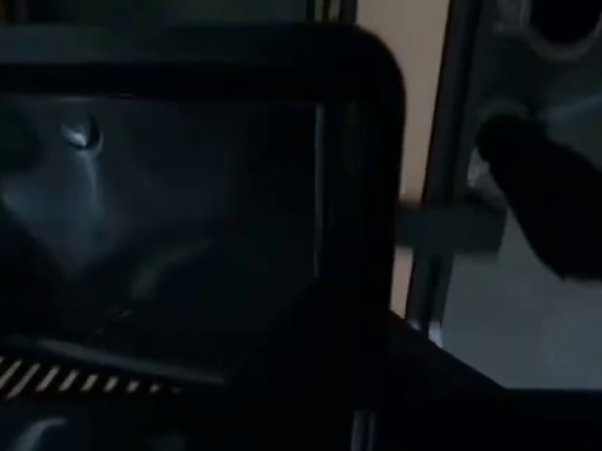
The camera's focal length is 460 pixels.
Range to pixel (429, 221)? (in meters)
Roughly 0.211 m from the viewpoint.
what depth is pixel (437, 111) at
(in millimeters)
Roughly 208 mm.
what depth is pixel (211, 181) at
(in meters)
Depth: 0.187 m.
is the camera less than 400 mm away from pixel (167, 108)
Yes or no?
yes
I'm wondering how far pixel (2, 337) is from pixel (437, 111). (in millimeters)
About 234 mm, straight-line.
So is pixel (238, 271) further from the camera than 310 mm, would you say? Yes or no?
no
